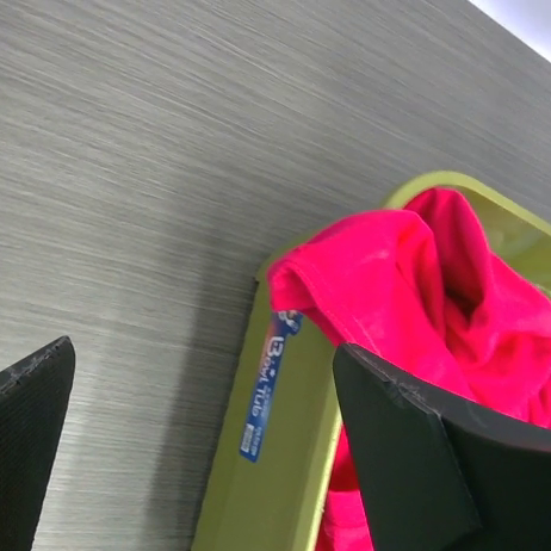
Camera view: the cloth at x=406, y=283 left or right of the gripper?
Should be right.
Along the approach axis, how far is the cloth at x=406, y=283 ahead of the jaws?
It's 80 millimetres.
